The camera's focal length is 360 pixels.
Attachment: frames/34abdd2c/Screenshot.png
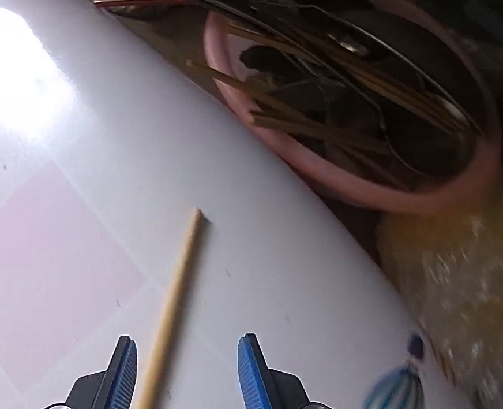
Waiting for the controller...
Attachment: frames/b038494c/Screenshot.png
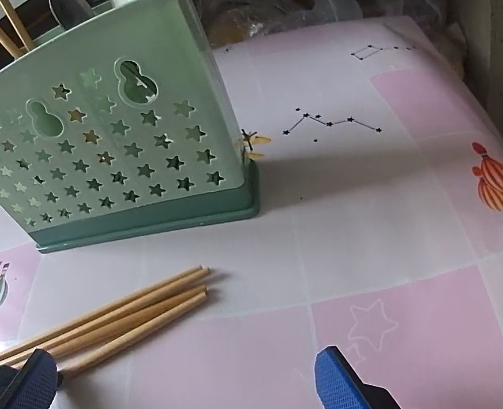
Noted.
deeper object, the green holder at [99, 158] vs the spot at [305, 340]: green holder at [99, 158]
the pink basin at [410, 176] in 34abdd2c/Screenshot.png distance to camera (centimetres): 27
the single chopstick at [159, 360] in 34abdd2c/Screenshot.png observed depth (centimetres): 15
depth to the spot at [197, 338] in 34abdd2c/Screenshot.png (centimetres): 15
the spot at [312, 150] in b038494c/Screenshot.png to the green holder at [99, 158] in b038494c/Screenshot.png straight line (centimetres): 14
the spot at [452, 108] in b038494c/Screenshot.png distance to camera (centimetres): 24
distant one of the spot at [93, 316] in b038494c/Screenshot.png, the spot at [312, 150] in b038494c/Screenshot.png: spot at [312, 150] in b038494c/Screenshot.png
